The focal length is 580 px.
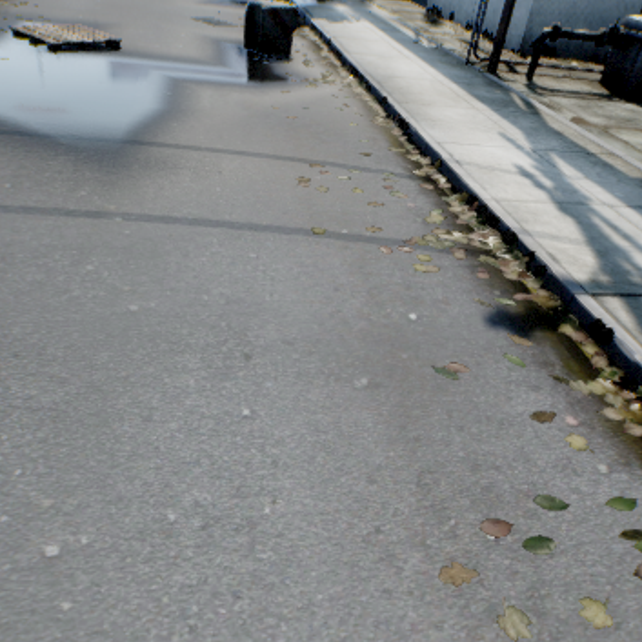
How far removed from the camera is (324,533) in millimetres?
2709

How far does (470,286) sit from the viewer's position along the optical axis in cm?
492

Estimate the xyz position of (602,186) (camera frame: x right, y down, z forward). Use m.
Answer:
(3.36, -1.58, 6.96)

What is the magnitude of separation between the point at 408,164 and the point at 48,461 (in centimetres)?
577

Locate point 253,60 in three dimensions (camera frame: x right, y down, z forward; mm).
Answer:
(-1271, -4924, 11396)

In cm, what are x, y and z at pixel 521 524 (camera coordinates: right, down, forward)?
(102, 104, 288)

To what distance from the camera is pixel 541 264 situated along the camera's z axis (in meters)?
5.06

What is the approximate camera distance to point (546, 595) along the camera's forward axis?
8.41 feet

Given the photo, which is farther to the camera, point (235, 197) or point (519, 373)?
point (235, 197)

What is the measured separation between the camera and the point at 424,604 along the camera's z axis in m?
2.46

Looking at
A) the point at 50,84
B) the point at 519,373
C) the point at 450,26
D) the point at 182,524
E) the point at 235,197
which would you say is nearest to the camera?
the point at 182,524

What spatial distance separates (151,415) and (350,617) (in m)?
1.54

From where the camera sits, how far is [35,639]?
217 centimetres

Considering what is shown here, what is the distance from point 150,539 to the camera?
2583mm

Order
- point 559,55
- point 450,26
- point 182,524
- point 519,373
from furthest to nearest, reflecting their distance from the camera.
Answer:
point 450,26 > point 559,55 > point 519,373 > point 182,524

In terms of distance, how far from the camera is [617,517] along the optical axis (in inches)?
118

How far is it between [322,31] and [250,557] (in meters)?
13.9

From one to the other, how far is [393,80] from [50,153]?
6.39 m

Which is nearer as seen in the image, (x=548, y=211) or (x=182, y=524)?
(x=182, y=524)

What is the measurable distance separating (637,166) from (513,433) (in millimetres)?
6033

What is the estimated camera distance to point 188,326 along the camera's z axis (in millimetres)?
3978

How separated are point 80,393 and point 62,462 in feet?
1.71

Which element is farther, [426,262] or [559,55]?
[559,55]
